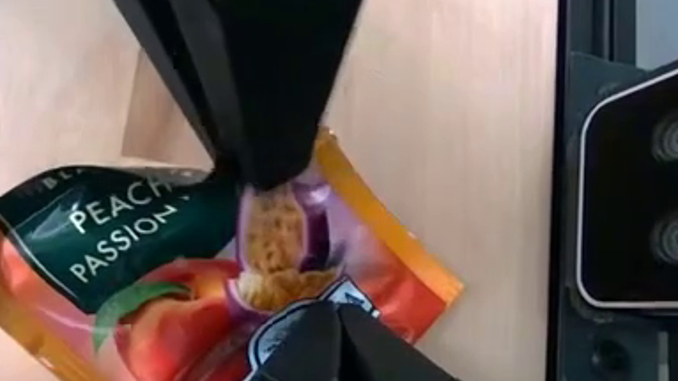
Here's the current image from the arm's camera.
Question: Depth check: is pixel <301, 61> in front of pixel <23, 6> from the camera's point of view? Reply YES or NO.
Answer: YES

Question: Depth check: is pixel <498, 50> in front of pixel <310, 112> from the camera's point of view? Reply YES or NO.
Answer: NO

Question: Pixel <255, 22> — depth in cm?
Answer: Approx. 7.6 cm

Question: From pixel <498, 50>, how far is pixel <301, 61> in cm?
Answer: Approx. 11.8 cm

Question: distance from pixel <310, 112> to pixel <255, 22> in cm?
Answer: Approx. 2.1 cm

